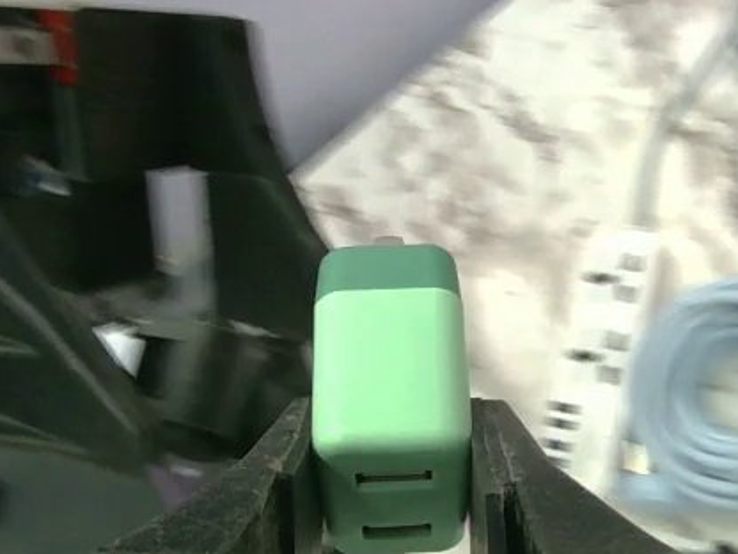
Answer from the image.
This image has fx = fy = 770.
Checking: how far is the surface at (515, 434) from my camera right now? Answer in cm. 11.7 centimeters
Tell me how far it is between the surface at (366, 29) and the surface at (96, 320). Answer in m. 0.514 meters
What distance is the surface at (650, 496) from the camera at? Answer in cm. 37.1 centimeters
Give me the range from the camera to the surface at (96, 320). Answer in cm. 24.6 centimeters
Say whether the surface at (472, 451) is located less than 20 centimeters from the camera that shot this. Yes
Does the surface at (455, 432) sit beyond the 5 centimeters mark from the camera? Yes
